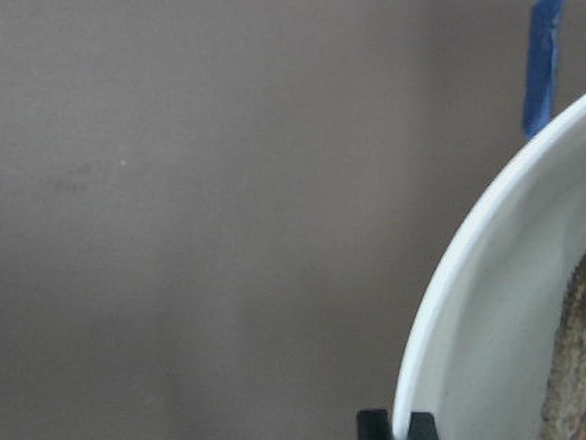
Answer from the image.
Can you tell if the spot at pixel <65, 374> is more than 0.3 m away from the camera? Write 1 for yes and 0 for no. 0
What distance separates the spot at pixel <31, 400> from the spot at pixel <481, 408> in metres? About 0.12 m, straight-line.
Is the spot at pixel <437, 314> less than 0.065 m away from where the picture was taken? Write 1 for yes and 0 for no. 0
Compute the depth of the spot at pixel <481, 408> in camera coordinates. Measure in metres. Somewhere near 0.17 m.
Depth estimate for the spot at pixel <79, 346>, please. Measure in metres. 0.18 m from the camera.
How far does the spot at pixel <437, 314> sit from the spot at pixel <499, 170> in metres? ~0.05 m
